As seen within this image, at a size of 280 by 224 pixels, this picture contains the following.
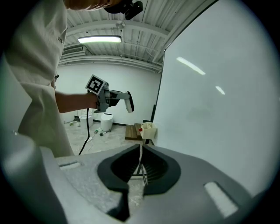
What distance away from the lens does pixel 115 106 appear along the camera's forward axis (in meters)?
2.509

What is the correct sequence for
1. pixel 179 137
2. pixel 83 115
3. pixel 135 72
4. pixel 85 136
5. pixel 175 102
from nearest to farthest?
pixel 179 137 → pixel 175 102 → pixel 85 136 → pixel 83 115 → pixel 135 72

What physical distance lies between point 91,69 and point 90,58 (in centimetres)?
46.7

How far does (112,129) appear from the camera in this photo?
2205 mm

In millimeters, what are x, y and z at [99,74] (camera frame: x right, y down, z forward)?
(-1610, -1461, 2140)

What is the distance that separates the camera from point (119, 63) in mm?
2115

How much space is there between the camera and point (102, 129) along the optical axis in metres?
1.932

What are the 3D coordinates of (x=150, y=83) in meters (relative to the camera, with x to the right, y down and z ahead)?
(0.424, -1.162, 2.594)

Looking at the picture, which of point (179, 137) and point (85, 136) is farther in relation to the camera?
point (85, 136)

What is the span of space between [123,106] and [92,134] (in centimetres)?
147.5

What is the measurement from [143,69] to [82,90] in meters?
2.670

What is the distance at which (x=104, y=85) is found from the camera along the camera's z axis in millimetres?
240

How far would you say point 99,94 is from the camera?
234mm

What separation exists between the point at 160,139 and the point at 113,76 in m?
2.689

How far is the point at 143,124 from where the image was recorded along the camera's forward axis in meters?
0.575

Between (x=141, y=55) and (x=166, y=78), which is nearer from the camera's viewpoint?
(x=166, y=78)

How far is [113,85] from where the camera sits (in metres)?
2.333
